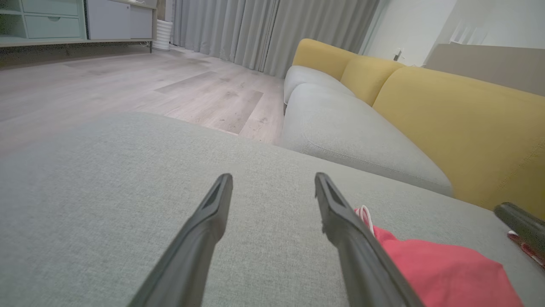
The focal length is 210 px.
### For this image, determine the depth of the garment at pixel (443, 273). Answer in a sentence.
It's 0.20m away.

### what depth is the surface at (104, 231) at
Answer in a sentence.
I'd say 0.19m.

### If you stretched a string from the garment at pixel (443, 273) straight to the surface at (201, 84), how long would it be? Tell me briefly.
Just about 2.14m.

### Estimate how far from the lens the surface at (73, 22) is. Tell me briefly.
Depth: 1.46m.

